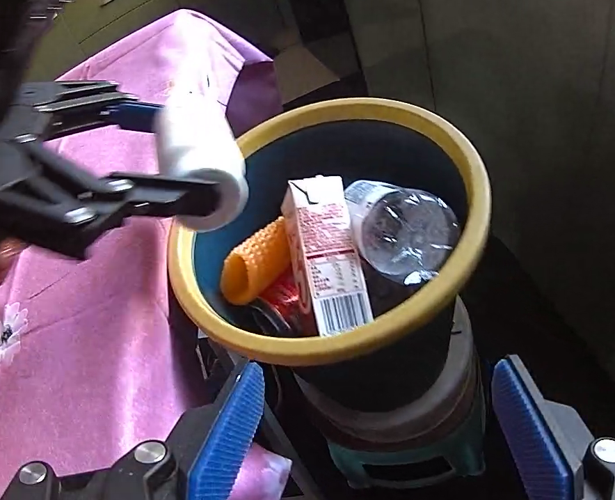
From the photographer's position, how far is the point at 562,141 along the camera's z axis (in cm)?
50.1

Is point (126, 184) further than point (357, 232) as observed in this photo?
No

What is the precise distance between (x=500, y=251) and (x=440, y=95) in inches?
14.23

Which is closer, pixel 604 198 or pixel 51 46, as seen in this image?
pixel 604 198

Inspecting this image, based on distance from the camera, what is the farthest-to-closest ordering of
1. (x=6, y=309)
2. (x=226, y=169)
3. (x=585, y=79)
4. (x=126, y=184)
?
(x=585, y=79), (x=6, y=309), (x=226, y=169), (x=126, y=184)

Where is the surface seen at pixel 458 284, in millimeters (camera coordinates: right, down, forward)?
(83, 19, 228)

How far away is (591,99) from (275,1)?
5.646ft

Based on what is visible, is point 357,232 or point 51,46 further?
point 51,46

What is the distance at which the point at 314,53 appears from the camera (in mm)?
1623

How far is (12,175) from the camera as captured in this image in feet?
0.463

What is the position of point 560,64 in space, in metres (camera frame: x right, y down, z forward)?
(0.300, -0.233, 0.424)

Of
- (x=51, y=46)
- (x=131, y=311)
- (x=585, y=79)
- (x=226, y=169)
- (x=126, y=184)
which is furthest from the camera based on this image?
(x=51, y=46)

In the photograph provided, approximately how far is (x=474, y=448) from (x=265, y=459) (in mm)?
475

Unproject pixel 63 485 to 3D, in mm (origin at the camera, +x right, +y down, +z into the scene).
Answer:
(-54, 48, 71)

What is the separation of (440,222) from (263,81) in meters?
0.464

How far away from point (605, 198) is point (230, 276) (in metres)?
0.477

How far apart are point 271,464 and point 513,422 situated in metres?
0.202

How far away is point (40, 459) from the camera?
19.0cm

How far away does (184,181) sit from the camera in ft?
0.611

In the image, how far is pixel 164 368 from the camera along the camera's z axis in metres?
0.234

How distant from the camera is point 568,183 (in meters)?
0.533

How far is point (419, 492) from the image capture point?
27.76 inches

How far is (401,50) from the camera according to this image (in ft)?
2.786
